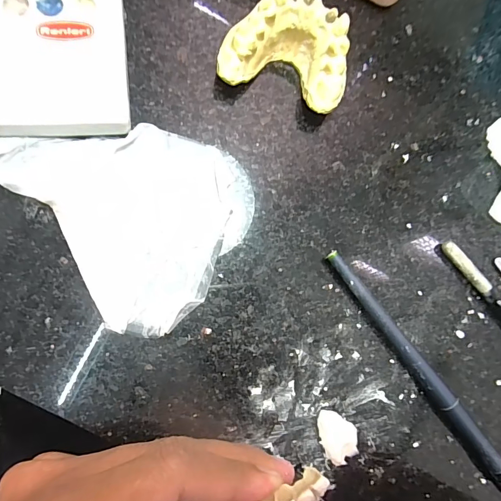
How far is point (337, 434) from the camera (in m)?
0.164
